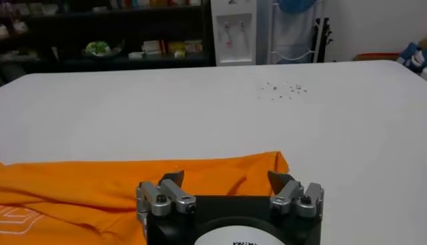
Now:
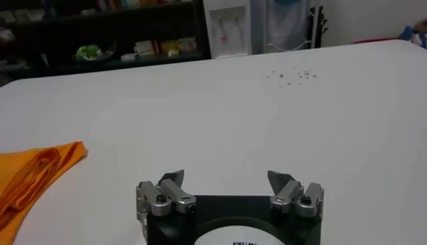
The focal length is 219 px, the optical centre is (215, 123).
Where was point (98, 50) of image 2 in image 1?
[106, 47]
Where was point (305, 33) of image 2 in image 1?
[310, 43]
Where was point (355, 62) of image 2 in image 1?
[346, 80]
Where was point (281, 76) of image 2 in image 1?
[275, 89]
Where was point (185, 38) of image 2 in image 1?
[192, 40]
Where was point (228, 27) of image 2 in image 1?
[234, 33]
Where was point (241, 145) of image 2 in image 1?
[230, 152]
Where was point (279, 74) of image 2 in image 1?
[274, 87]
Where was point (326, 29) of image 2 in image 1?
[330, 40]
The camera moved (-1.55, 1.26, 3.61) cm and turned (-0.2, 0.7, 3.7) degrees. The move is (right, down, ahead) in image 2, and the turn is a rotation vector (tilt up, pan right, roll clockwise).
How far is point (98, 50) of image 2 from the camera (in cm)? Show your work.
Match in image 1: (106, 47)
Lens distortion: small
With the camera's turn undone = (106, 47) rotated by (0.2, -0.7, -3.7) degrees = (98, 53)
Shift in y = 53 - 50 = 3 px, too small to triangulate
Estimated depth: about 176.3 cm
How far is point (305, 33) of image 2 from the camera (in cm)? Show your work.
Match in image 1: (310, 43)
Lens distortion: small
With the camera's turn undone = (310, 43) rotated by (0.2, -0.7, -3.7) degrees = (302, 37)
Shift in y = 37 - 33 = 4 px, too small to triangulate
Estimated depth: about 176.2 cm
